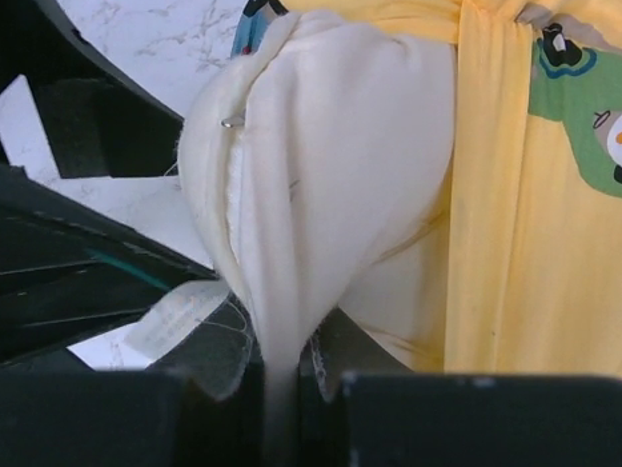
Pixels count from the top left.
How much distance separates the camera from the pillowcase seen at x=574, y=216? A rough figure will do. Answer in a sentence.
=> It's about 18 cm away.
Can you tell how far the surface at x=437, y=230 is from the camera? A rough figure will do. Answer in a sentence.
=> That's 16 cm.
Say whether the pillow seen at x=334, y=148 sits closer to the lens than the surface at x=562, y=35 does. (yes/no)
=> Yes.
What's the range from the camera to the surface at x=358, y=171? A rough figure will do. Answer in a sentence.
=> I'd estimate 12 cm.
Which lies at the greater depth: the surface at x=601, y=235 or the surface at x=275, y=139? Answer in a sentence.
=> The surface at x=601, y=235 is farther.
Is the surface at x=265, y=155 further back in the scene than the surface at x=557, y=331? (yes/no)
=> No.
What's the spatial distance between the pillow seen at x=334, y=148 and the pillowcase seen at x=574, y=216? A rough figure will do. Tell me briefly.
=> Straight line: 11 cm.
